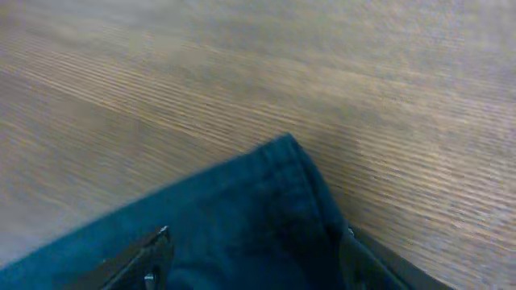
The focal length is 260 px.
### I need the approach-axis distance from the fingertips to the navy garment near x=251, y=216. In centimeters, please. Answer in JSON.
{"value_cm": 2.9}

